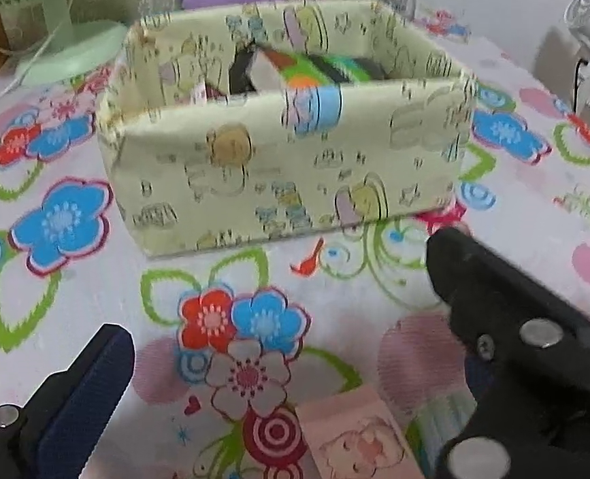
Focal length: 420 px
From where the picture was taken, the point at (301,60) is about 0.23 m away.
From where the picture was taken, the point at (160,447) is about 0.17 m away.
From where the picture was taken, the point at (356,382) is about 0.19 m away.
